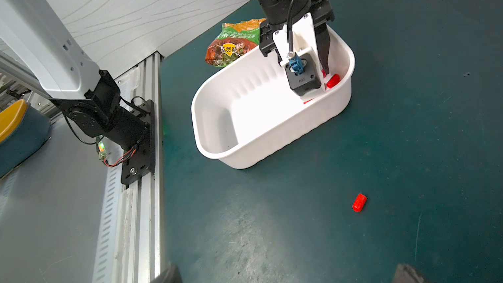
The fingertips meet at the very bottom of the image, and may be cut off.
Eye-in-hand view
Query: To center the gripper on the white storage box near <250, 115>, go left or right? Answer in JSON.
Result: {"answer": "left"}
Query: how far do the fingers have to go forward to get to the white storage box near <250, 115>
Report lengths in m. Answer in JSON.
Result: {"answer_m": 0.335}
